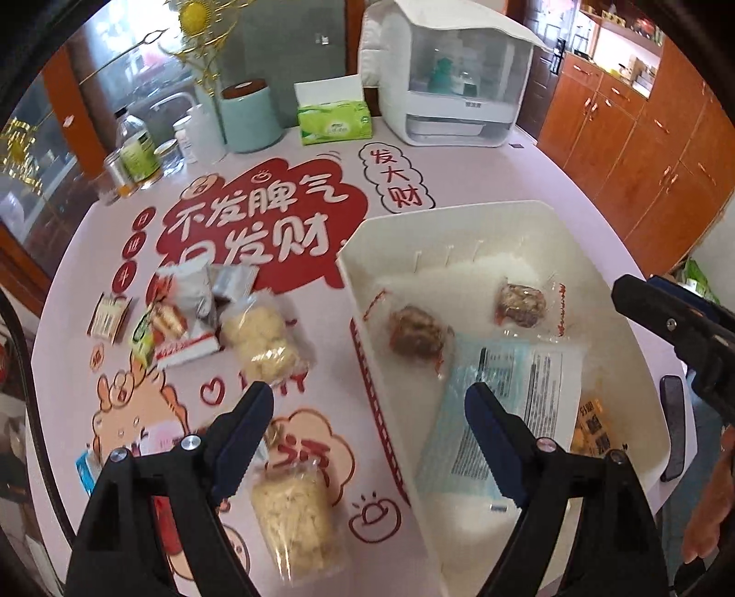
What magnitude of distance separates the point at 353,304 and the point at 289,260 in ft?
0.522

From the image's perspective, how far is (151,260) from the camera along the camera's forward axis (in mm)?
323

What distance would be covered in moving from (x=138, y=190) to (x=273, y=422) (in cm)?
58.2

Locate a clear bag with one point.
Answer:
[294, 510]

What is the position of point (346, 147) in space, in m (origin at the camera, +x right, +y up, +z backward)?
(-0.034, 0.293, -0.443)

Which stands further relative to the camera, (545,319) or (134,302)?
(134,302)

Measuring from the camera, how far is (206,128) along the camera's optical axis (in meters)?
0.385

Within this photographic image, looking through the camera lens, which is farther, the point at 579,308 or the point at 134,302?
the point at 134,302

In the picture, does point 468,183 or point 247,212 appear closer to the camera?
point 247,212

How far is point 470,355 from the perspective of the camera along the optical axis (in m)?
0.232

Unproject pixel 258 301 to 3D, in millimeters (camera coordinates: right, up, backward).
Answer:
(-101, 10, -252)

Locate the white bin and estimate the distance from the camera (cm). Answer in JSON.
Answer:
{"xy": [459, 221], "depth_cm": 25.1}

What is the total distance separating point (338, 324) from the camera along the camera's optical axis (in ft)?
0.909

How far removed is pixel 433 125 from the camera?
403 mm

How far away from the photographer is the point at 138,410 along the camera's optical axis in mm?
222

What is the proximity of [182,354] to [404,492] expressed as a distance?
0.786ft

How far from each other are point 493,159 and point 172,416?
2.074 feet

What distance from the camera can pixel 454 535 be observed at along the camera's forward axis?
0.580ft

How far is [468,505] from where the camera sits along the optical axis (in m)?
0.191
